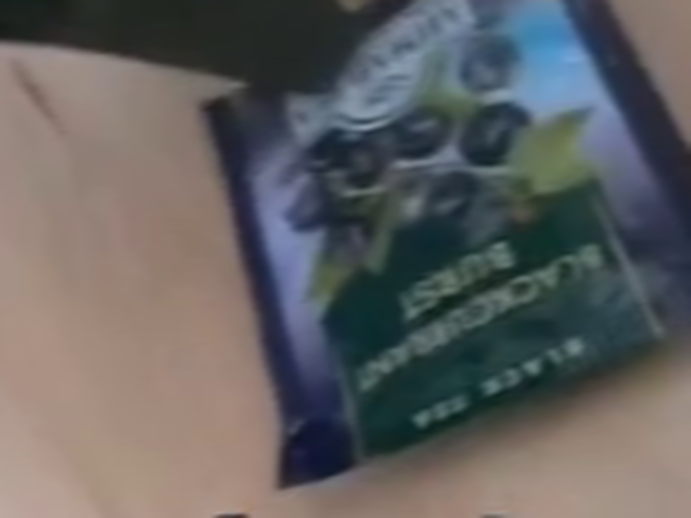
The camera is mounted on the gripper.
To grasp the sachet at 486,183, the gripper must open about 6.5 cm.
